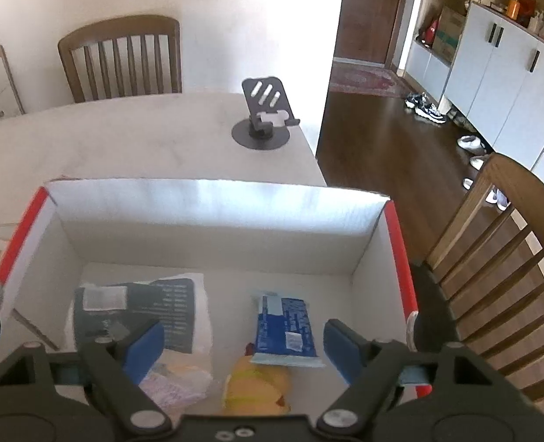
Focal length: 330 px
Please tell me the depth of pixel (44, 118) as seen from the camera.
=> 19.3 inches
Quick one: pixel (485, 367) or pixel (372, 58), which is farther out from the camera?
=> pixel (372, 58)
Now determine: pixel (223, 112) or pixel (299, 236), which is farther from the camera?
=> pixel (223, 112)
Tell me how far into the scene pixel (286, 87) sits, measured from the camera.
=> 49.2 inches
How far is pixel (382, 180) from me, looking through this camera?
=> 64.8 inches
